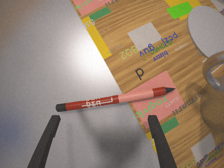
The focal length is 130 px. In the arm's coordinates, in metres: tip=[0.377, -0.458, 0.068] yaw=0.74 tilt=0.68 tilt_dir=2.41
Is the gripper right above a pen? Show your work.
Pen: pixel (113, 99)
Going straight down, the gripper lands at: (107, 113)
Gap right in the image ≈ 0.009 m
Gap up in the image ≈ 0.017 m
Image right, in the arm's axes = (cos(yaw), sin(yaw)) = (cos(0.74), sin(0.74)) = (0.738, 0.674)
Image up, in the arm's axes = (-sin(yaw), cos(yaw)) = (-0.674, 0.738)
Move = gap right × image right + gap up × image up = 0.009 × (0.738, 0.674) + 0.017 × (-0.674, 0.738) = (-0.005, 0.019) m
Target = tip + move = (0.377, -0.458) + (-0.005, 0.019) = (0.372, -0.439) m
Distance to move = √((-0.005)² + 0.019²) = 0.01965 m
Lined up (within 0.02 m)? 0.01965 < 0.02, so yes
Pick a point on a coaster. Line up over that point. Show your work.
Coaster: pixel (210, 31)
Going straight down, the gripper lands at: (107, 113)
Gap right in the image ≈ 0.147 m
Gap up in the image ≈ 0.108 m
Image right, in the arm's axes = (cos(yaw), sin(yaw)) = (cos(0.74), sin(0.74)) = (0.738, 0.674)
Image up, in the arm's axes = (-sin(yaw), cos(yaw)) = (-0.674, 0.738)
Move = gap right × image right + gap up × image up = 0.147 × (0.738, 0.674) + 0.108 × (-0.674, 0.738) = (0.036, 0.179) m
Target = tip + move = (0.377, -0.458) + (0.036, 0.179) = (0.413, -0.279) m
Distance to move = √(0.036² + 0.179²) = 0.183 m
Lined up to begin with (within 0.02 m)? 0.183 ≥ 0.02, so no
